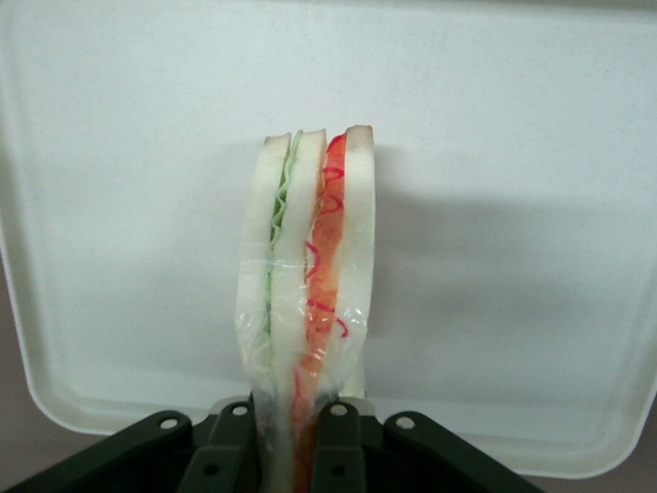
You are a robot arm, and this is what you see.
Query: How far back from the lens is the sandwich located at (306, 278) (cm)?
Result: 13.6 centimeters
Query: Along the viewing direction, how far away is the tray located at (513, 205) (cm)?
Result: 21.0 centimeters
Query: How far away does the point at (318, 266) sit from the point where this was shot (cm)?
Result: 13.8 centimeters
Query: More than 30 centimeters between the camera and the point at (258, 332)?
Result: No
